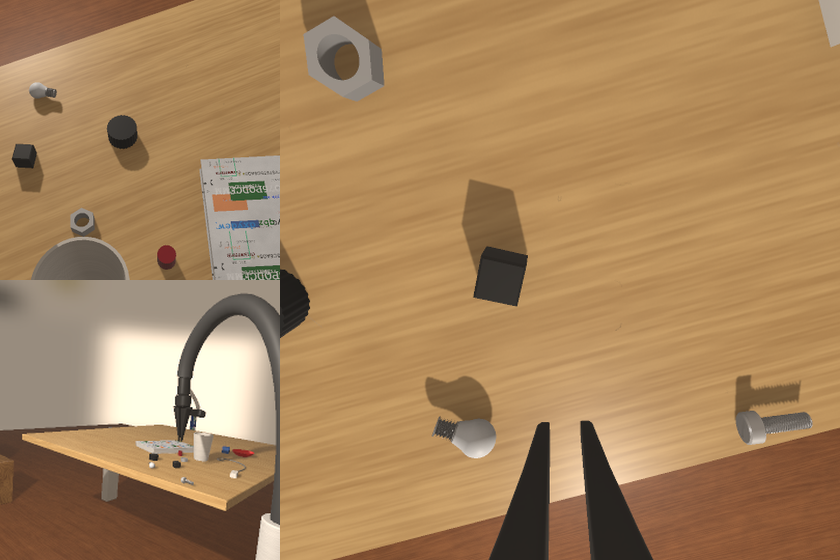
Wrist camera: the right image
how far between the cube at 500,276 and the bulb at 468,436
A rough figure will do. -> roughly 10 cm
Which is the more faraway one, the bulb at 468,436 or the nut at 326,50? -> the bulb
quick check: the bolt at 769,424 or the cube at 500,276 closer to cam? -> the cube
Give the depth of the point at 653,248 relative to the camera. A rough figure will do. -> roughly 20 cm
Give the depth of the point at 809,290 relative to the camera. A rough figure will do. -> roughly 21 cm
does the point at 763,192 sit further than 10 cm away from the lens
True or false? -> true
